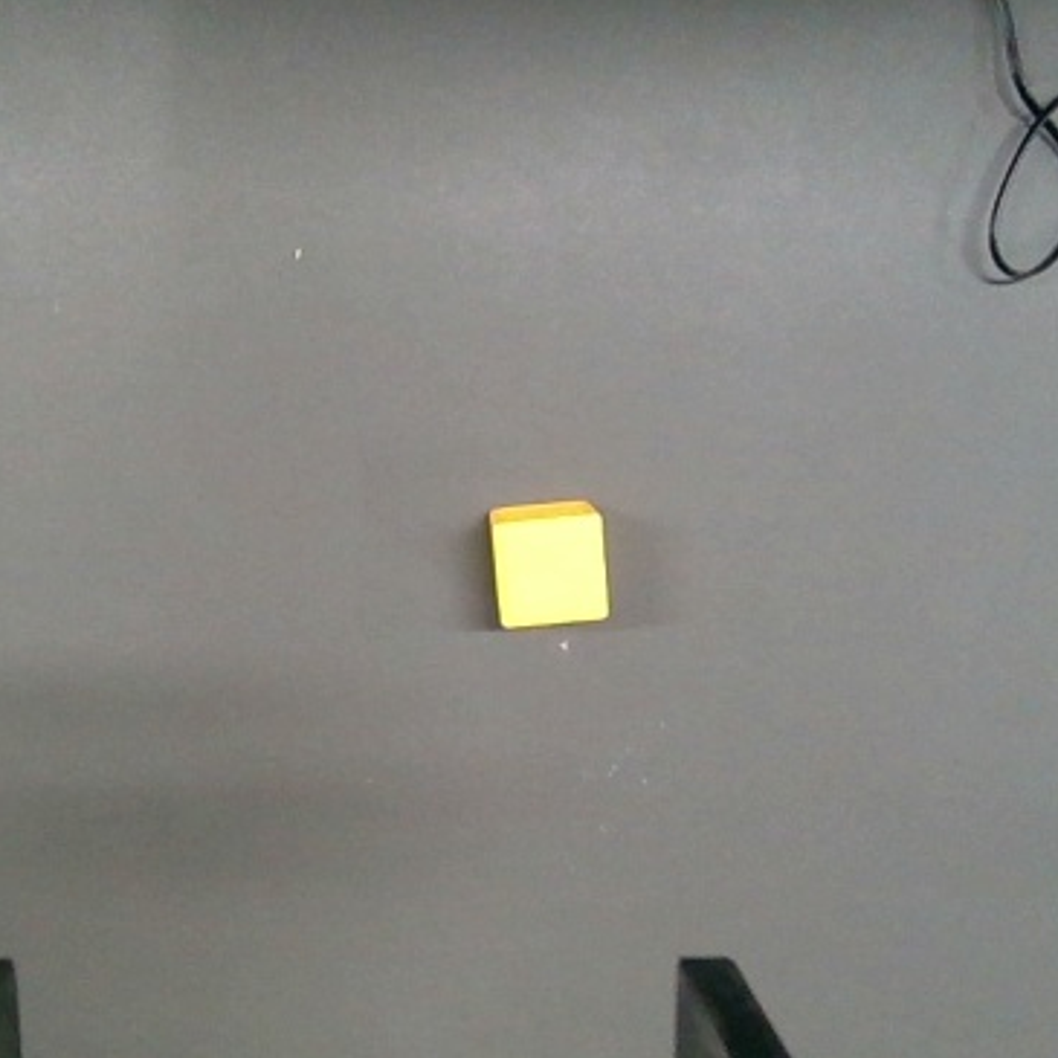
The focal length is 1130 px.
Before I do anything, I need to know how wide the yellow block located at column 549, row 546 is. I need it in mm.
51
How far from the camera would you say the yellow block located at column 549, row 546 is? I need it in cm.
51.7
